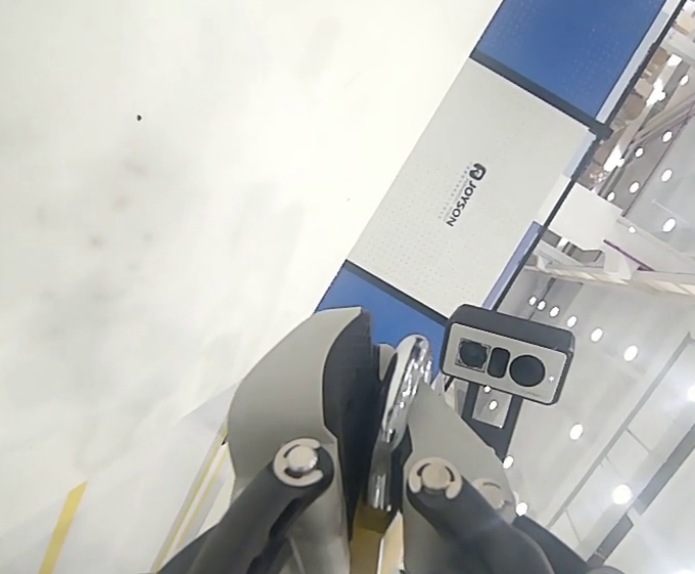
Input: What's the distance to pixel <474, 257> from the camera position (meters)?
Output: It's roughly 3.00 metres from the lens.
Input: Work out how far pixel <442, 258> is from the camera's viewpoint. Measure in meters.
Output: Roughly 3.05 metres from the viewpoint.
Input: Which of pixel <672, 421> and pixel <109, 292> is the camera farther from?
Output: pixel <672, 421>
Input: What's the distance from my viewpoint to pixel <11, 20> (meters)?
Output: Close to 0.12 metres.
